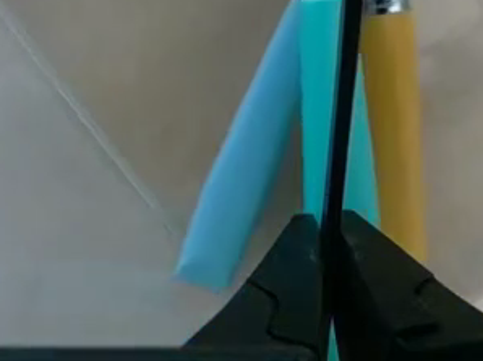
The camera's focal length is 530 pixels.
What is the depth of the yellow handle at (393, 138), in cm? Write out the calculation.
Actual size: about 1.1 cm
Edge pixels: (372, 140), (421, 136)
Size in pixels = sqrt((421 - 372)^2 + (140 - 136)^2) = 49 px
Distance from the camera = focal length * actual size / size in pixels = 530 * 1.1 / 49 = 11.9 cm
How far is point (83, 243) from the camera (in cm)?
13.7
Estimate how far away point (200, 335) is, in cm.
6.1
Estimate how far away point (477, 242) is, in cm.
15.4
